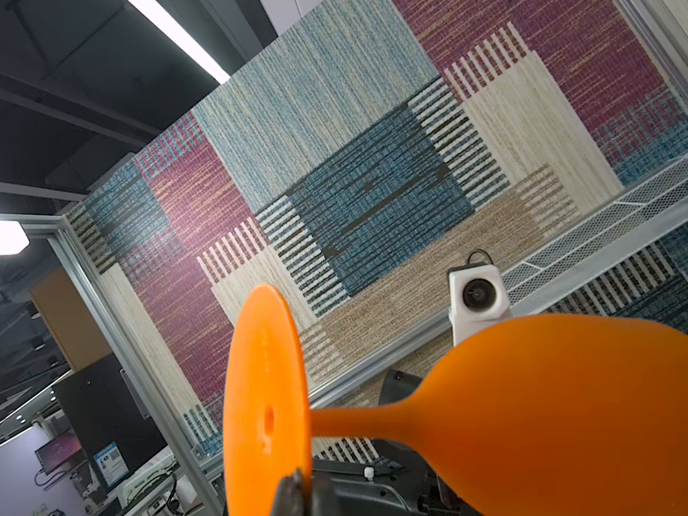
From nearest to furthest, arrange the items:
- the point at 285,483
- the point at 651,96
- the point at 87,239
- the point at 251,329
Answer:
1. the point at 285,483
2. the point at 251,329
3. the point at 651,96
4. the point at 87,239

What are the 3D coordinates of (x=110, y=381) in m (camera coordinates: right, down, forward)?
(-0.491, 0.242, 0.876)

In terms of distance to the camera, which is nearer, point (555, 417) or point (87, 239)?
point (555, 417)

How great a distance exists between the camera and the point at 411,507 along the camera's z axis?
38.4 centimetres

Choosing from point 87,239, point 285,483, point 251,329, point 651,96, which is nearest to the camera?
point 285,483

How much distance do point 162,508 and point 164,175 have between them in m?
0.686

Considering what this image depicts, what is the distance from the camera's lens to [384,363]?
76.4 cm

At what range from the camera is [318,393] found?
0.776 metres

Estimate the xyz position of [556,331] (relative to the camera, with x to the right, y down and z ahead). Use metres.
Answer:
(0.074, 0.024, 0.163)

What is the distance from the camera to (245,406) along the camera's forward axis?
12.5 centimetres

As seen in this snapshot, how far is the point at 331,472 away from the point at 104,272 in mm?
592

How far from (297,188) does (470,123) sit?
312mm

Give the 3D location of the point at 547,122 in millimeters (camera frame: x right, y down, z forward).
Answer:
(330, -210, 753)

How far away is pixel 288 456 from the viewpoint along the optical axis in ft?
0.306

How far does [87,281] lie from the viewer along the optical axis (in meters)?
0.781

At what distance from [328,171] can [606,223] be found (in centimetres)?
44.4

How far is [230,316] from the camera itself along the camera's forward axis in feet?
2.613

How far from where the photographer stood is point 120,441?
2.833 ft

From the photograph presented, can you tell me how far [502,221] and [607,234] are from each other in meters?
0.148

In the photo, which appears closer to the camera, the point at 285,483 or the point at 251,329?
the point at 285,483

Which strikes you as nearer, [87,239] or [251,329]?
[251,329]

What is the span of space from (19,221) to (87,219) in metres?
0.133

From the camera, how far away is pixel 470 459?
0.446 feet
